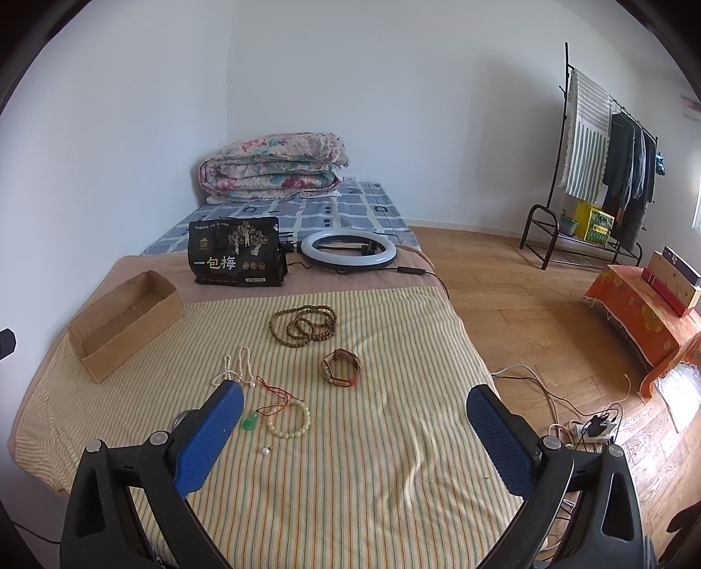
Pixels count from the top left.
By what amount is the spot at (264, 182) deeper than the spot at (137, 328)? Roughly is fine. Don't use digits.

eighty centimetres

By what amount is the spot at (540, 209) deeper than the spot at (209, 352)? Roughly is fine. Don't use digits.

one hundred fifteen centimetres

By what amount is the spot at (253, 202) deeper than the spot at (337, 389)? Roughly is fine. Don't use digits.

eighty-one centimetres

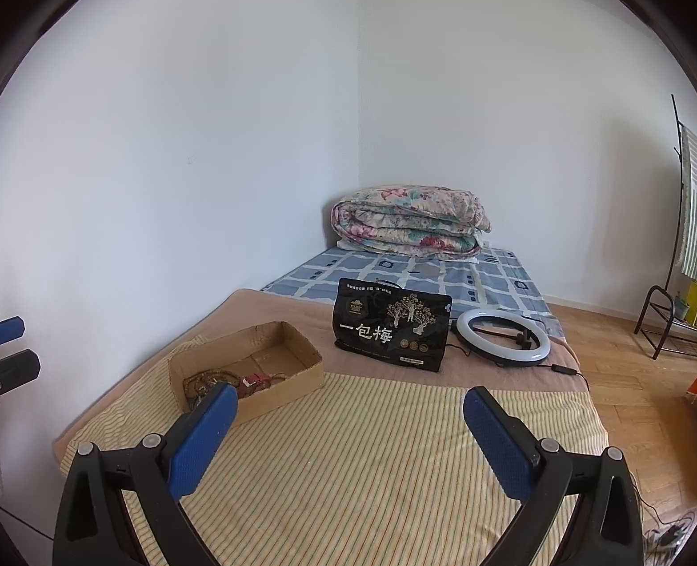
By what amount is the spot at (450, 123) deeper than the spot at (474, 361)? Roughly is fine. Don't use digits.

eighty-six centimetres

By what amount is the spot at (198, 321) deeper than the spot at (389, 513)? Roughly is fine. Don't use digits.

forty-four centimetres

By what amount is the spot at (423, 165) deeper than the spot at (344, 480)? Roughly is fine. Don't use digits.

one hundred twenty-four centimetres

